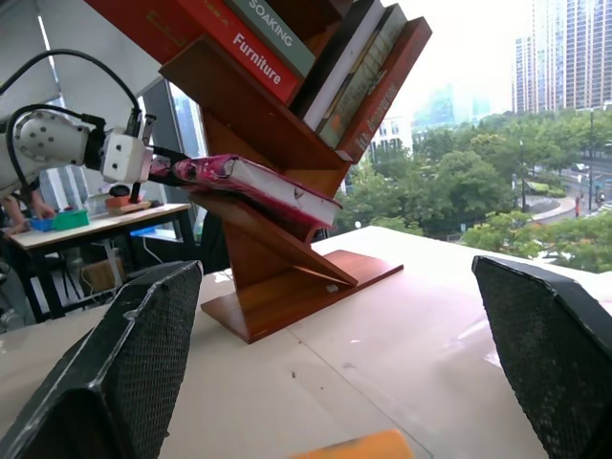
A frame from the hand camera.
Taking depth into account, what's the distance between the point at (163, 176) and the point at (379, 75)? Measure in meters. Answer in a sentence. Answer: In the real scene, the point at (163, 176) and the point at (379, 75) are separated by 0.319 m, point to point.
How far into the scene is the point at (303, 207), counting from the camera? Measure in meters. Answer in a sentence. Answer: The distance from the camera to the point at (303, 207) is 0.421 m.
Which is closer to where the photo was taken from, the point at (229, 20) or the point at (420, 258)? Answer in a sentence. Answer: Of the point at (420, 258) and the point at (229, 20), the one nearer the lens is the point at (229, 20).
The point at (159, 165) is how far from the camera? Measure in meters. Answer in a sentence. Answer: In this image, the depth of the point at (159, 165) is roughly 0.427 m.
